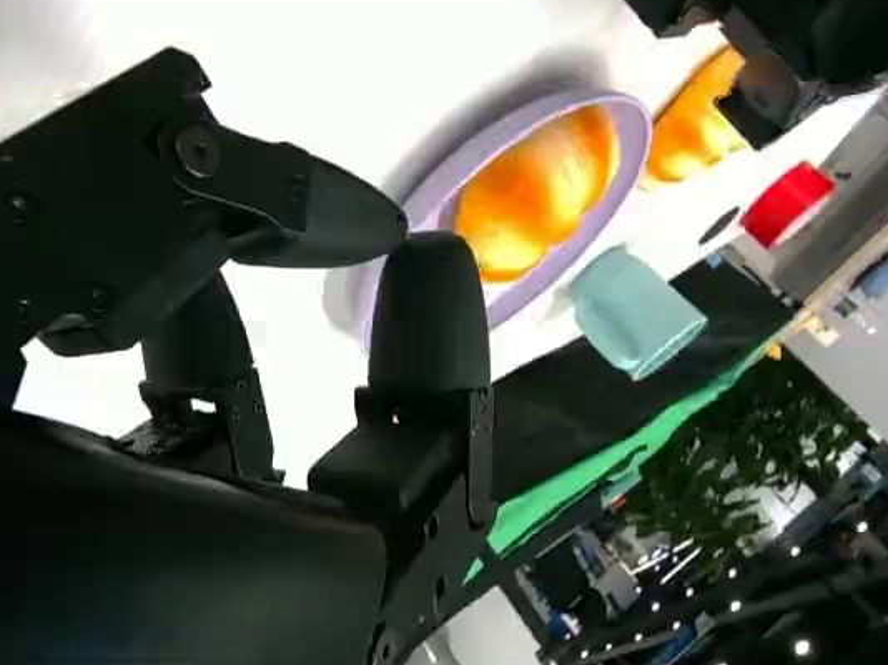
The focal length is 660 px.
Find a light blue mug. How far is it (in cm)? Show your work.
Pixel: (634, 316)
Endpoints: (595, 347), (662, 280)
Apparent size = √((662 - 595)² + (347 - 280)²) = 95 px
True size ≈ 7.9 cm
Depth = focal length · true size / apparent size = 660 · 7.9 / 95 = 54.9 cm
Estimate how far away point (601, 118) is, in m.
0.31
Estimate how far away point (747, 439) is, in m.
3.95
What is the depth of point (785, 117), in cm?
21.6
